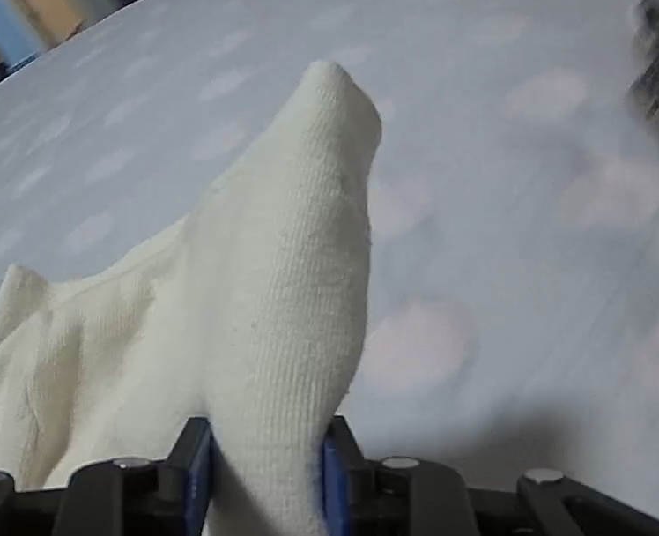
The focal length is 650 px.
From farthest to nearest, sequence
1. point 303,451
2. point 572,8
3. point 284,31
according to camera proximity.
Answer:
1. point 284,31
2. point 572,8
3. point 303,451

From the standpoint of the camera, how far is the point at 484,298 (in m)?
0.424

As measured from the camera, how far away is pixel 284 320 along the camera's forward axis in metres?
0.139

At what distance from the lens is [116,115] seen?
0.923 metres

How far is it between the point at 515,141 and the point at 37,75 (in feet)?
3.935

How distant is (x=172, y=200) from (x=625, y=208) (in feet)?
1.460

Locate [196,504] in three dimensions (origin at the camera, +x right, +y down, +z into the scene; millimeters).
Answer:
(-21, 39, 102)

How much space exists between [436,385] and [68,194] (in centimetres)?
59.6

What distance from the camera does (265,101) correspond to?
0.746m

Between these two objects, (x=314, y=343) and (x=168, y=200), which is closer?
(x=314, y=343)

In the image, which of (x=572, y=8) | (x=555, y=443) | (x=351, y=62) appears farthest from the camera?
(x=351, y=62)

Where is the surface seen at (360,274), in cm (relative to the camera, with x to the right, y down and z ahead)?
(0.7, 0.1, 15.0)

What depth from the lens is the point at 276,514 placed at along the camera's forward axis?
4.82 inches

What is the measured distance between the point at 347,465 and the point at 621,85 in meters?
0.512

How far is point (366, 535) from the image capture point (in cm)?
9.5

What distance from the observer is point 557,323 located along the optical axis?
0.387 m

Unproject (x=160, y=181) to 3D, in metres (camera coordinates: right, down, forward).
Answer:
(-0.186, -0.097, 0.714)

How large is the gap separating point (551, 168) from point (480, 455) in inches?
9.31

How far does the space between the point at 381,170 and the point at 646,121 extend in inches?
9.02

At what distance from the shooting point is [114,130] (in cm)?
88.7

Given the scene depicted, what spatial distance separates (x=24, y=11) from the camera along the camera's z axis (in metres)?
3.146

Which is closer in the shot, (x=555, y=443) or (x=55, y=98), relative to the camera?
(x=555, y=443)

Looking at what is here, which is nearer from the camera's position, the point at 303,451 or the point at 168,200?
the point at 303,451
